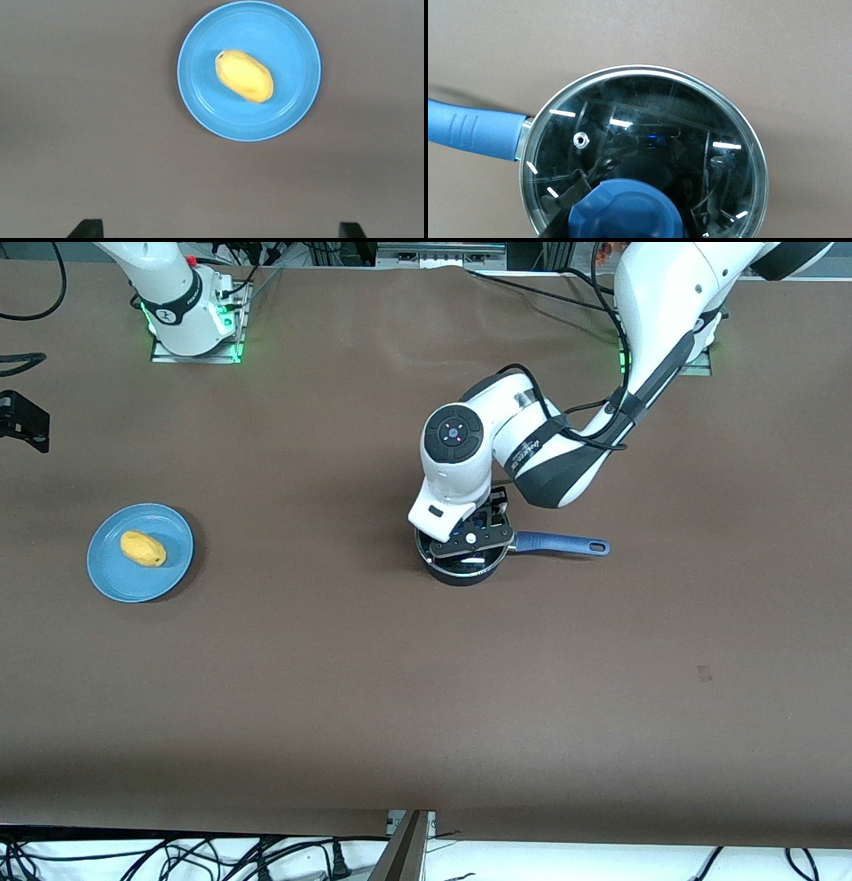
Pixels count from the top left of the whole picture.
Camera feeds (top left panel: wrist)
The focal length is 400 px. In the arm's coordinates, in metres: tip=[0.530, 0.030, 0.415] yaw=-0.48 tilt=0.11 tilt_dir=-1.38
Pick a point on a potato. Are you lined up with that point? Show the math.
Potato: pixel (246, 75)
Spot straight below the gripper: (220, 75)
Gap right in the picture ~ 0.034 m
Gap up in the picture ~ 0.002 m
Picture right, in the arm's axes = (cos(yaw), sin(yaw)) = (cos(-0.48), sin(-0.48)) = (0.887, -0.462)
Picture up, in the arm's axes = (-sin(yaw), cos(yaw)) = (0.462, 0.887)
Move = gap right * picture right + gap up * picture up = 0.034 * (0.887, -0.462) + 0.002 * (0.462, 0.887) = (0.031, -0.014) m
Target = tip + move = (0.530, 0.030) + (0.031, -0.014) = (0.561, 0.016) m
Length of the move = sqrt(0.031**2 + (-0.014)**2) = 0.034 m
Lined up (within 0.02 m)? 0.034 >= 0.02, so no
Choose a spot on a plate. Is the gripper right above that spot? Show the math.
Plate: pixel (297, 42)
Spot straight below the gripper: (220, 75)
Gap right in the picture ~ 0.108 m
Gap up in the picture ~ 0.039 m
Picture right, in the arm's axes = (cos(yaw), sin(yaw)) = (cos(-0.48), sin(-0.48)) = (0.887, -0.462)
Picture up, in the arm's axes = (-sin(yaw), cos(yaw)) = (0.462, 0.887)
Move = gap right * picture right + gap up * picture up = 0.108 * (0.887, -0.462) + 0.039 * (0.462, 0.887) = (0.114, -0.015) m
Target = tip + move = (0.530, 0.030) + (0.114, -0.015) = (0.644, 0.015) m
Length of the move = sqrt(0.114**2 + (-0.015)**2) = 0.115 m
Lined up (within 0.02 m)? 0.115 >= 0.02, so no
